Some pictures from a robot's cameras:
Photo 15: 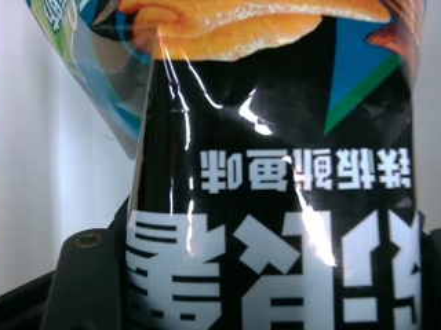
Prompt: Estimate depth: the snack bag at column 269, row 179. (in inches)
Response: about 2.3 inches

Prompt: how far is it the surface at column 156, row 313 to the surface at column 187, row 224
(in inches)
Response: about 0.8 inches

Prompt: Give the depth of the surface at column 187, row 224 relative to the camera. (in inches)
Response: about 2.4 inches

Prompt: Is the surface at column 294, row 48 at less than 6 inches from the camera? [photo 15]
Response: yes

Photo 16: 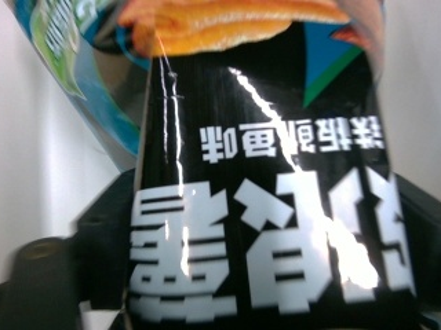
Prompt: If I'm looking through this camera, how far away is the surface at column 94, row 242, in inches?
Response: about 2.6 inches

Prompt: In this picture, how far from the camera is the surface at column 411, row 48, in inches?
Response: about 5.7 inches

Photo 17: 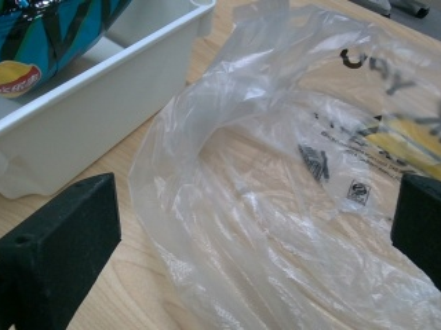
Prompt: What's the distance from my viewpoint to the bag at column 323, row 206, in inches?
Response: about 8.5 inches

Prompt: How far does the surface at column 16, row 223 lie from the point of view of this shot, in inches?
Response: about 7.3 inches

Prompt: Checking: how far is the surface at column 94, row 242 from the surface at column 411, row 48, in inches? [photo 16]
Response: about 6.4 inches

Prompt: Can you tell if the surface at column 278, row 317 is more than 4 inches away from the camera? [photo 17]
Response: yes

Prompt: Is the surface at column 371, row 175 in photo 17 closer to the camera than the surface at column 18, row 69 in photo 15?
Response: no

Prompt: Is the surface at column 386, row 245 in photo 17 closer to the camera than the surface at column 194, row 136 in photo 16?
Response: no

